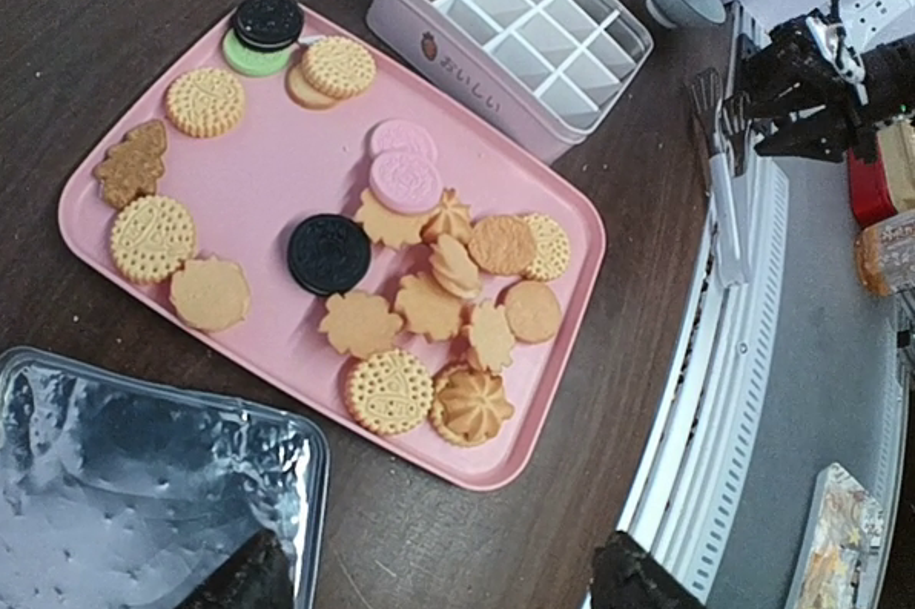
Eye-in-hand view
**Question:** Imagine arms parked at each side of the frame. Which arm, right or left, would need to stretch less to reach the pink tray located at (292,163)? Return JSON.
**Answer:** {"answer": "left"}

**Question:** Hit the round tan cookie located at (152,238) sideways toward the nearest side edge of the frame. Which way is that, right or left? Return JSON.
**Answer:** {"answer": "left"}

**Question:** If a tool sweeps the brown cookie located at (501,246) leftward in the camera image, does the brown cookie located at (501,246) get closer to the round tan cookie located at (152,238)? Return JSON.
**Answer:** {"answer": "yes"}

